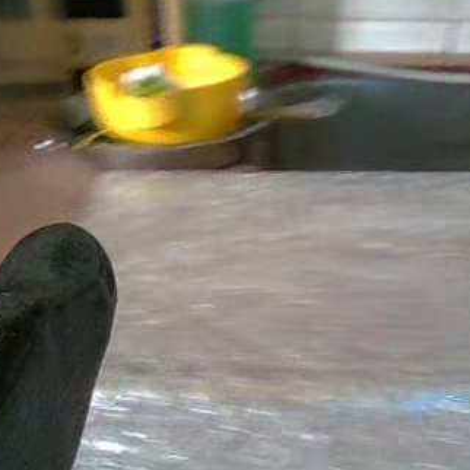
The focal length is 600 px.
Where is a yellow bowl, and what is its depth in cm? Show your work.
Pixel: (202, 110)
Opposite edges: (91, 104), (245, 87)
Size in pixels = √((245 - 91)² + (104 - 87)²) = 155 px
Physical size ≈ 10.9 cm
Distance from the camera = focal length · physical size / size in pixels = 600 · 10.9 / 155 = 42.2 cm
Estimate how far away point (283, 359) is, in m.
0.233
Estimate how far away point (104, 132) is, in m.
0.407
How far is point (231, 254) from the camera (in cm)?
29.0
